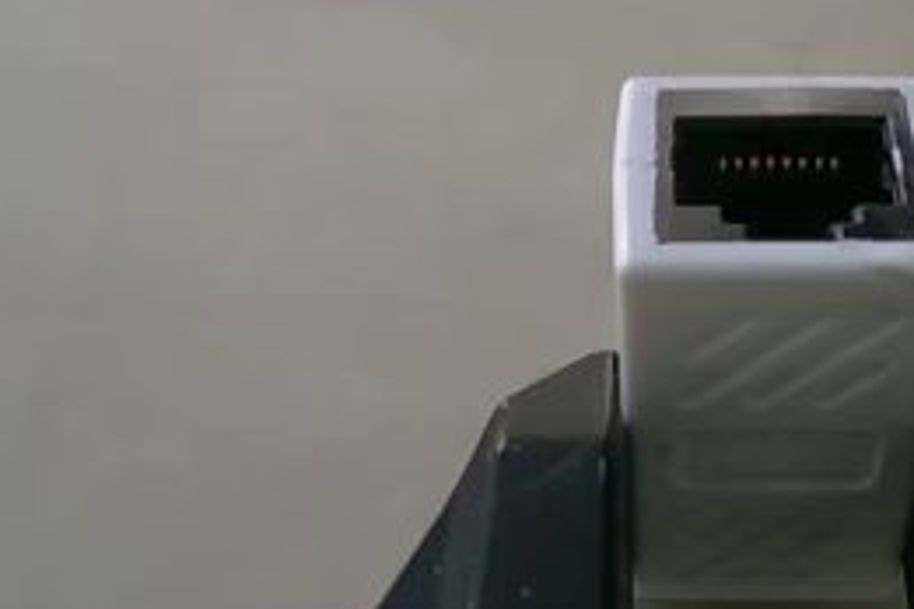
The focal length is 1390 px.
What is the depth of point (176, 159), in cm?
12.1
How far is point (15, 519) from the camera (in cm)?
10.5
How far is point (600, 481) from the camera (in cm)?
7.6
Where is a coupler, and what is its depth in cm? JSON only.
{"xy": [782, 271], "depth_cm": 7.9}
